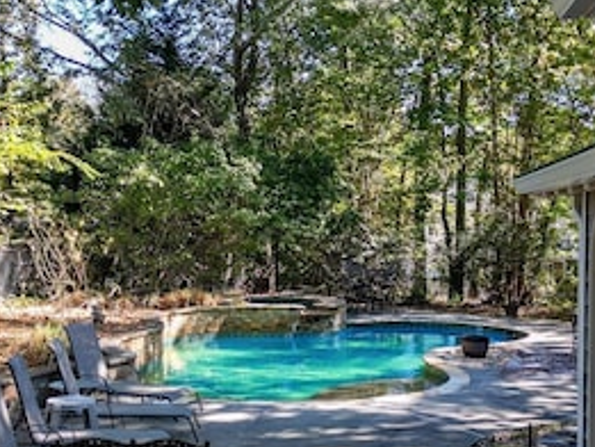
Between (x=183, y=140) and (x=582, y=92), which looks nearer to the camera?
(x=582, y=92)

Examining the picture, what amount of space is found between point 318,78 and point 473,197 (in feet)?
14.8

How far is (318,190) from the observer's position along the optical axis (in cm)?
2006

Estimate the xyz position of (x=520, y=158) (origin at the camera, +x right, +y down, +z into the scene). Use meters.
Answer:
(4.67, -1.36, 19.02)

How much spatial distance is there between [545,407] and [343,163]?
11.8 meters

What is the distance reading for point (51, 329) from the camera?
464 inches

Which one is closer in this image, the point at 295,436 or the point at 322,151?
the point at 295,436

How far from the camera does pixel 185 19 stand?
21665 millimetres

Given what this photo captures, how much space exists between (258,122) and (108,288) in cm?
629

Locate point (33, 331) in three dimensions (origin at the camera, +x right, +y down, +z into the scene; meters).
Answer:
(-3.51, 1.44, 12.09)

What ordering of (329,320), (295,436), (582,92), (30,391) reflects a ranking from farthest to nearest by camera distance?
(329,320), (582,92), (295,436), (30,391)

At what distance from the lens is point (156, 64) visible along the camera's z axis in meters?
20.9

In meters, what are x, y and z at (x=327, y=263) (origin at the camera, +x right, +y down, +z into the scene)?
(0.68, 0.91, 20.74)

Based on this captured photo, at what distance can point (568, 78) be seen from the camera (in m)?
16.2

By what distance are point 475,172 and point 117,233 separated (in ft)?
25.2

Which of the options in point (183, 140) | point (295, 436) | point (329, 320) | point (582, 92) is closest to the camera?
point (295, 436)

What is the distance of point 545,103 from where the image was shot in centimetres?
1752

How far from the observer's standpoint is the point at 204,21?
21.7 m

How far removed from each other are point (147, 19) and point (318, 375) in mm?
10321

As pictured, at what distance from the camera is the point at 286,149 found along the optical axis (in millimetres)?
21045

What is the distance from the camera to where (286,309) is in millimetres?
17447

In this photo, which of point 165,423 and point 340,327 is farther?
point 340,327

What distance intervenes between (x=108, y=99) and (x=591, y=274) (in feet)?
51.9
